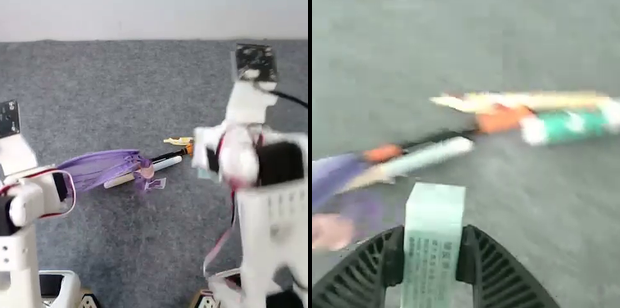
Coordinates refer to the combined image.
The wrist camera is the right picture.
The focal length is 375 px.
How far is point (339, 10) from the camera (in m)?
0.347
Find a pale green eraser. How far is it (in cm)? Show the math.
Position in the image: (428, 269)
Opposite edges: (403, 273), (455, 277)
Apparent size = sqrt((455 - 403)^2 + (277 - 273)^2) = 52 px
Real size ≈ 1.7 cm
Distance from the camera = focal length * real size / apparent size = 375 * 1.7 / 52 = 12.3 cm
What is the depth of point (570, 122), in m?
0.297
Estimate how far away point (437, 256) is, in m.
0.123
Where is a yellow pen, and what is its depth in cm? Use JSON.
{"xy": [515, 101], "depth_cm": 31.2}
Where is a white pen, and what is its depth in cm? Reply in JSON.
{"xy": [428, 154], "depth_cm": 31.6}
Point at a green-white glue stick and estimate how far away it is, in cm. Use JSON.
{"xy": [574, 123], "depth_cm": 29.7}
